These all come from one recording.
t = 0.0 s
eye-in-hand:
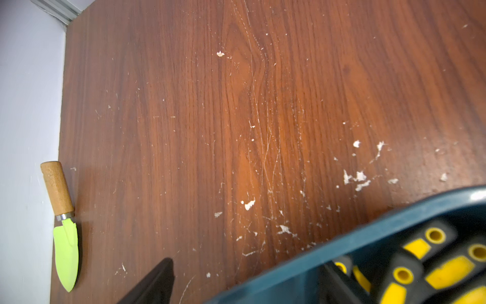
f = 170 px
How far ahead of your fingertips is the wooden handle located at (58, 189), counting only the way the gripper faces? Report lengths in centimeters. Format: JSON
{"value_cm": 15.4}
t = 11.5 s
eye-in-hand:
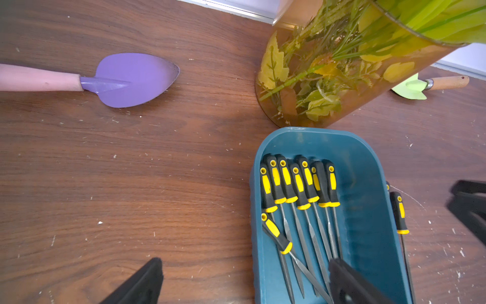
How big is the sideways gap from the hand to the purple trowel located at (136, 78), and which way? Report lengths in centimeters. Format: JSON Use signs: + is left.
{"left_cm": 14.1}
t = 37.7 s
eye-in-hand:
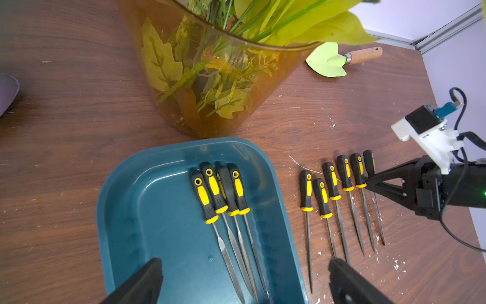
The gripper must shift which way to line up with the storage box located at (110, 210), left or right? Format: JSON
{"value": "left"}
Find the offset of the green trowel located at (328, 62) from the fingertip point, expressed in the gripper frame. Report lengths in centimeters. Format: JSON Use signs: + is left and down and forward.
{"left_cm": -18.1, "down_cm": -10.4, "forward_cm": 35.0}
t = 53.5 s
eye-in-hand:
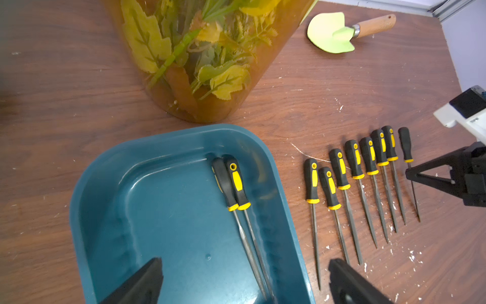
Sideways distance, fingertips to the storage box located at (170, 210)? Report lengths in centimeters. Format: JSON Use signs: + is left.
{"left_cm": 8.2}
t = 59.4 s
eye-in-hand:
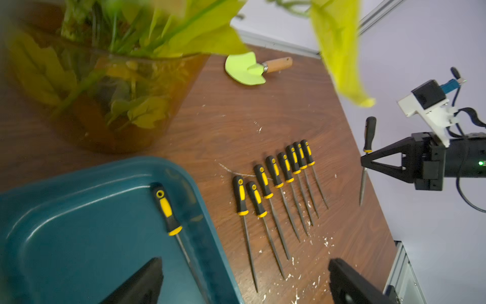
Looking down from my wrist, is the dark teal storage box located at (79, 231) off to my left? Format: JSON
{"value": true}
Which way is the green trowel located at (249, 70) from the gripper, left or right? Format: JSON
{"value": "right"}
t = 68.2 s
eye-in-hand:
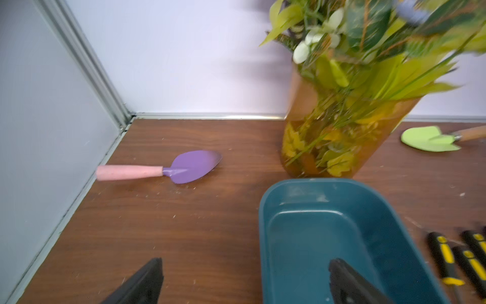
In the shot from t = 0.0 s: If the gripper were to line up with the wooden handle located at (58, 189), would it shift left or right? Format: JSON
{"value": "left"}
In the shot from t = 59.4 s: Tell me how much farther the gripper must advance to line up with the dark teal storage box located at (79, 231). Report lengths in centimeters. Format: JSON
{"value_cm": 6.6}
